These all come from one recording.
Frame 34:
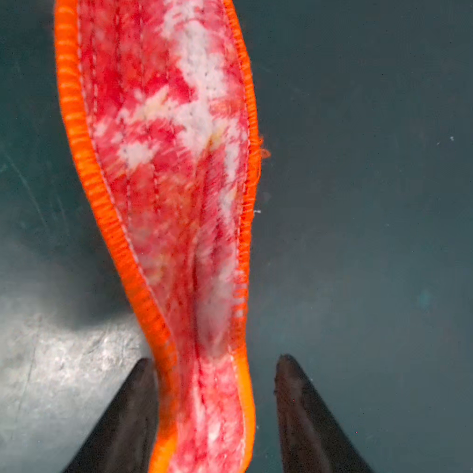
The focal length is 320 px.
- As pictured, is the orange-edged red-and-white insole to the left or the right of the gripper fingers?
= left
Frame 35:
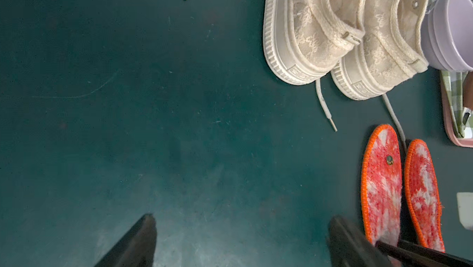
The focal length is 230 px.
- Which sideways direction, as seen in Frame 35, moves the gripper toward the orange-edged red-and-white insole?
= right
